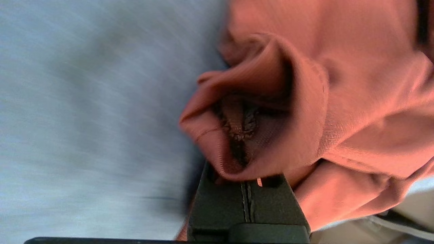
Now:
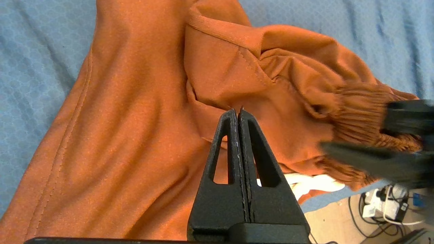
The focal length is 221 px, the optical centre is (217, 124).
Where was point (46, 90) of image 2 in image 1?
out of view
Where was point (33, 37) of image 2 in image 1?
out of view
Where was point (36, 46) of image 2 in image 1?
out of view
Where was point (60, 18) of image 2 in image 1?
out of view
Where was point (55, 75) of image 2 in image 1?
out of view
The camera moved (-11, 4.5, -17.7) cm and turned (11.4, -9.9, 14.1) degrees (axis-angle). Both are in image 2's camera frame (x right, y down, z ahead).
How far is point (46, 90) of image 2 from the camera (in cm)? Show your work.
In image 1: out of view, so can't triangulate
Estimated depth ≈ 19.1 cm
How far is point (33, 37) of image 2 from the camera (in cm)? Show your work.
In image 1: out of view, so can't triangulate
Estimated depth ≈ 18.7 cm
